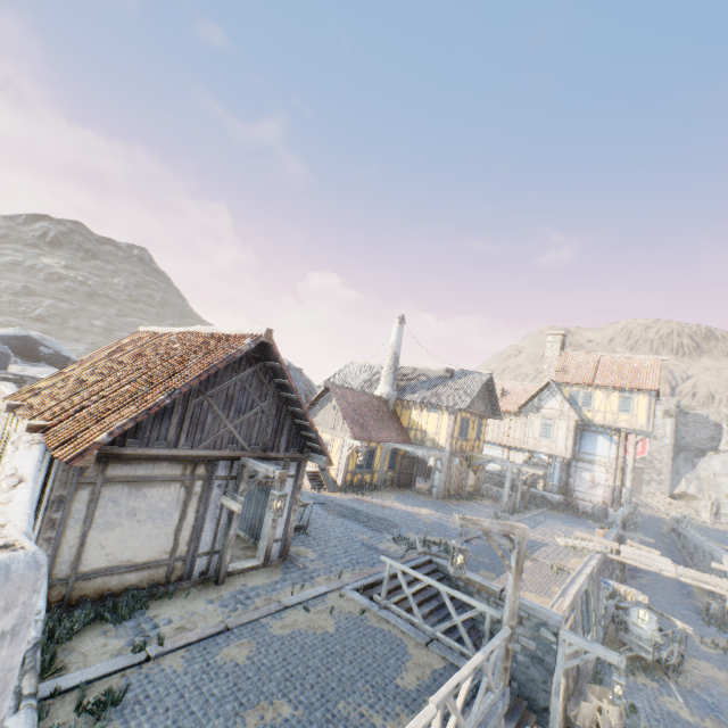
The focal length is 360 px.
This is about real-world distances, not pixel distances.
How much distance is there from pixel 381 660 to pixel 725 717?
48.2 ft

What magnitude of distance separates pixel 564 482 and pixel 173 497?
30.0 m

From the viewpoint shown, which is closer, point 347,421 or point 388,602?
point 388,602

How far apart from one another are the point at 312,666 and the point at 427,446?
1869cm

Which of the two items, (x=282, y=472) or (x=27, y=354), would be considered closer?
(x=282, y=472)

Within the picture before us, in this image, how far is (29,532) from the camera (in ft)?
10.8

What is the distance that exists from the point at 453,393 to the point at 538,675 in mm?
16048

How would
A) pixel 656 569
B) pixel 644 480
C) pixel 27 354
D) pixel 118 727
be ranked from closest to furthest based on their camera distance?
pixel 118 727 → pixel 656 569 → pixel 27 354 → pixel 644 480

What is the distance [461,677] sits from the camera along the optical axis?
206 inches

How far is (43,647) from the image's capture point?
5.64m

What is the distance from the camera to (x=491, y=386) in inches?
1046

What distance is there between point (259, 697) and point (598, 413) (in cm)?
3000

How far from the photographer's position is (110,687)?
5215 millimetres

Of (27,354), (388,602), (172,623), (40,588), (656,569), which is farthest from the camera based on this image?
(27,354)

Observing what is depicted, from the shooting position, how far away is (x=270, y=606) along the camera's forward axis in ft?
26.2

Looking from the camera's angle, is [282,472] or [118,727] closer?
[118,727]

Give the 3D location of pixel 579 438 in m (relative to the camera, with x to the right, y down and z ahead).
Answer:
(17.23, 5.96, 29.09)

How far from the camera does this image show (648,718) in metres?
11.7

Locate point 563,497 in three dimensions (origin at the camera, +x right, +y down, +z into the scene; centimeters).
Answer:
(1574, 1054, 2870)

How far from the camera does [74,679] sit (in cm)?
528

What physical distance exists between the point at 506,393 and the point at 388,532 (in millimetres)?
24357

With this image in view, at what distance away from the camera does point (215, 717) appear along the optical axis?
5.18 m

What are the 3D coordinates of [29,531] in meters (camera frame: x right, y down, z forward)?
(-3.05, 1.53, 3.31)
